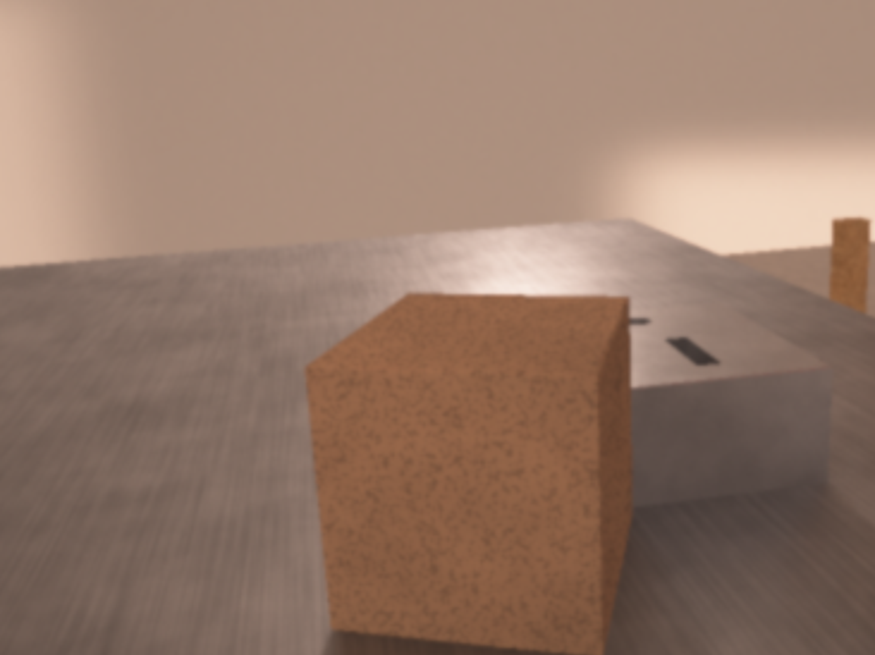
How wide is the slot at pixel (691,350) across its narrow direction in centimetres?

1

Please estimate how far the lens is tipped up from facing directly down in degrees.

74

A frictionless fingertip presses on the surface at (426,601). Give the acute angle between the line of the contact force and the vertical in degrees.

90

